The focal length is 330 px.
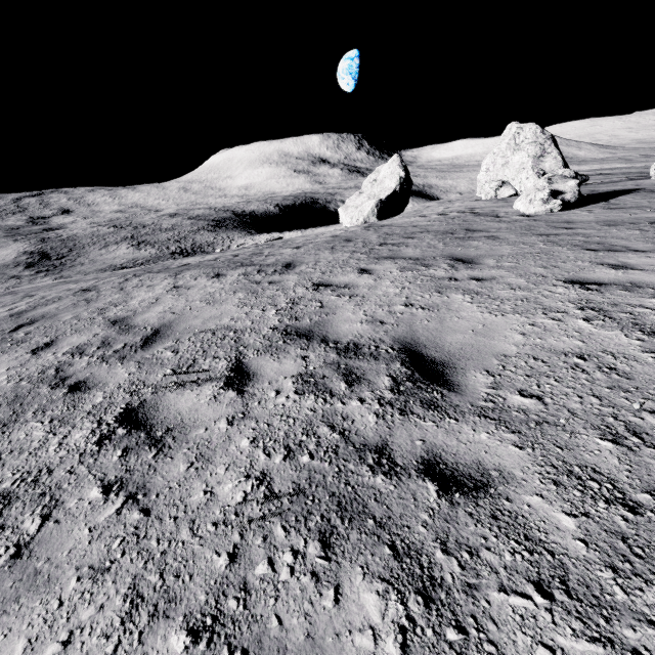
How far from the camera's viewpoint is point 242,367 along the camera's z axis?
3.76 metres

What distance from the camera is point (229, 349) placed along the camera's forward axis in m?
4.29

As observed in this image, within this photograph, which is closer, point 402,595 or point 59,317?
point 402,595

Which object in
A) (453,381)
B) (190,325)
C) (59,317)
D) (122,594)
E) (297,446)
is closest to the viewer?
(122,594)

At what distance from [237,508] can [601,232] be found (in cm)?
925

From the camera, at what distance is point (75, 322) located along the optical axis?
257 inches

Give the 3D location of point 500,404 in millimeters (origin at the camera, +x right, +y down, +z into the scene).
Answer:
(1372, 611, 2590)

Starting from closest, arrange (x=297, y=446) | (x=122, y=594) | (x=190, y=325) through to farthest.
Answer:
(x=122, y=594) → (x=297, y=446) → (x=190, y=325)

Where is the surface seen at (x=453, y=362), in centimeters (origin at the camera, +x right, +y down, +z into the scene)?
(125, 35, 325)

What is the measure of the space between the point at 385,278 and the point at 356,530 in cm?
489

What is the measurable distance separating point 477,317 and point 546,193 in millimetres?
9954

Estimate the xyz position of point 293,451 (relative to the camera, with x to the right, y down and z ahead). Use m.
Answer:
(-0.25, 0.92, 2.42)

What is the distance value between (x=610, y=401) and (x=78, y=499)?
390 centimetres

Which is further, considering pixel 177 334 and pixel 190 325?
pixel 190 325

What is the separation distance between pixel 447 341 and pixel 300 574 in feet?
8.96

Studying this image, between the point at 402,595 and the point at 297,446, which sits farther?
the point at 297,446

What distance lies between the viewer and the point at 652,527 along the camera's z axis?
1.62 m

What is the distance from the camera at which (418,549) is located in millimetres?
1677

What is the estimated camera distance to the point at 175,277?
9.55 meters

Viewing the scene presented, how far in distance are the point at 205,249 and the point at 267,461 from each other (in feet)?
240

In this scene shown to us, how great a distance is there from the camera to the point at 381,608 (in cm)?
146

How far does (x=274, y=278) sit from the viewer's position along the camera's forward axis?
744 cm

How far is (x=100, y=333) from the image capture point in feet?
18.6
